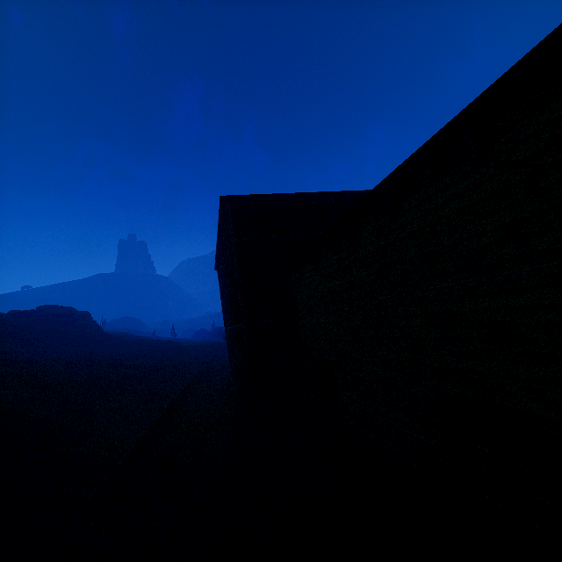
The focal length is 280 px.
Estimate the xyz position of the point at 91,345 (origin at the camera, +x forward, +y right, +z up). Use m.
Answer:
(43.56, -29.34, -10.01)

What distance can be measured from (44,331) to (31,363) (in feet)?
62.1

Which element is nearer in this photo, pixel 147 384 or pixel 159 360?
pixel 147 384

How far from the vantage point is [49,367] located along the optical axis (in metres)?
25.4

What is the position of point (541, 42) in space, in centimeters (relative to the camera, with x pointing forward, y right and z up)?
(268, 248, 227)

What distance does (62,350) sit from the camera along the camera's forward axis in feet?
126

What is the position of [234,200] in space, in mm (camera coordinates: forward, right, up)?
(13641, -2281, 3900)

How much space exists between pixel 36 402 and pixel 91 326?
4447 cm

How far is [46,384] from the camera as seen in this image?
758 inches

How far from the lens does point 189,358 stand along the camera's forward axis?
4078cm

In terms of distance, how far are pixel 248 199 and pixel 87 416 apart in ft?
52.3

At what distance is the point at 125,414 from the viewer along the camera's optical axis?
60.6 ft

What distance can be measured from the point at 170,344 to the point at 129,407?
34030 millimetres

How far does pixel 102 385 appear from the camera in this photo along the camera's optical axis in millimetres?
22375

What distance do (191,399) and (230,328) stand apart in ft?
22.4

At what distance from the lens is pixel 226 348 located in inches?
2141

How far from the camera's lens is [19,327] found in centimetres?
3744

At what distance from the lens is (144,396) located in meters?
22.5

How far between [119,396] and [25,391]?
615 centimetres
